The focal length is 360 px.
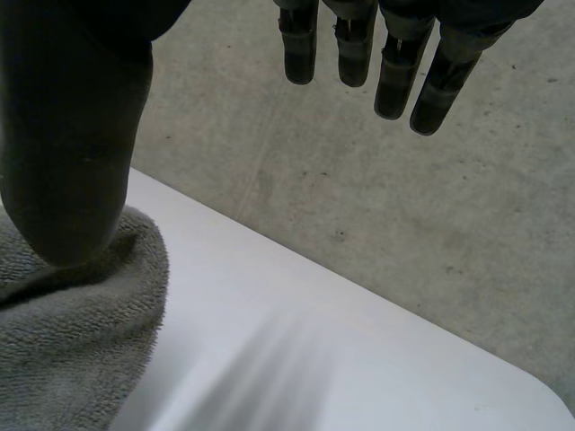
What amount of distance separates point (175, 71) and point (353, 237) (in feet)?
1.63

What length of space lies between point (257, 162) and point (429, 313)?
438 millimetres

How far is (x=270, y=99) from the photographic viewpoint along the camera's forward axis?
2.220 feet

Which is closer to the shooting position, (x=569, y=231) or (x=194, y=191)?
(x=569, y=231)

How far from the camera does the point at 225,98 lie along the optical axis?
2.316 feet

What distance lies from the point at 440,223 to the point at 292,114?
33.3 centimetres

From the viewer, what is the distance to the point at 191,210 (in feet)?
2.34

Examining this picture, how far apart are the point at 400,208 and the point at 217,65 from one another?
44.8cm

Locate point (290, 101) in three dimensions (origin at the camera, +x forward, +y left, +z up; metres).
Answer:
(0.666, -0.012, 0.208)

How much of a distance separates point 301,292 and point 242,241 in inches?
6.00

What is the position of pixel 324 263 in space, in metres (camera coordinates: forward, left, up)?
(0.702, -0.080, -0.101)

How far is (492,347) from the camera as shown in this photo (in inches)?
24.77

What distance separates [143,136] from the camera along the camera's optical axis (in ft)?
2.60

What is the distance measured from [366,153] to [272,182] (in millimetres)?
190

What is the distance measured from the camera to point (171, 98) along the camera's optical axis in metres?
0.75

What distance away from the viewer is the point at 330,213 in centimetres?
68.2

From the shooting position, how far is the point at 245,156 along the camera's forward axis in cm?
71.6

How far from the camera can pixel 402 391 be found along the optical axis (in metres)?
0.49

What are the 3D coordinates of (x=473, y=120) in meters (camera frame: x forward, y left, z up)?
(0.571, -0.307, 0.149)
